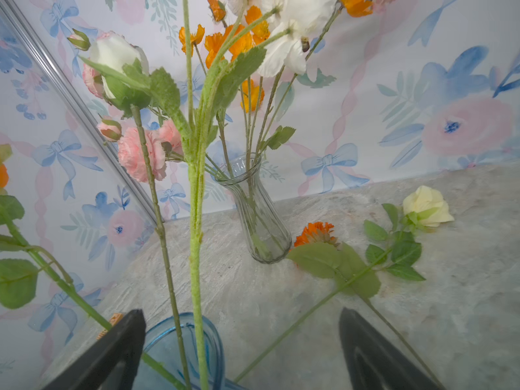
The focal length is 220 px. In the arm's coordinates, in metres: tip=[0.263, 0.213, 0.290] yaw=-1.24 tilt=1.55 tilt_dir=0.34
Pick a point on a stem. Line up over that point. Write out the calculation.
Stem: pixel (133, 108)
Where the gripper would land: below the picture
Error right in the picture: about -0.076 m
Error up in the picture: about 0.164 m
Picture right, in the arm's axes = (cos(yaw), sin(yaw)) = (cos(-1.24), sin(-1.24)) = (0.325, -0.946)
Picture up, in the arm's axes = (-sin(yaw), cos(yaw)) = (0.946, 0.325)
Move = error right * picture right + error up * picture up = -0.076 * (0.325, -0.946) + 0.164 * (0.946, 0.325) = (0.130, 0.125) m
Target = tip + move = (0.263, 0.213) + (0.130, 0.125) = (0.393, 0.338) m
Distance to move = sqrt(0.130^2 + 0.125^2) = 0.180 m
Lined up already (within 0.02 m)? 0.180 >= 0.02, so no
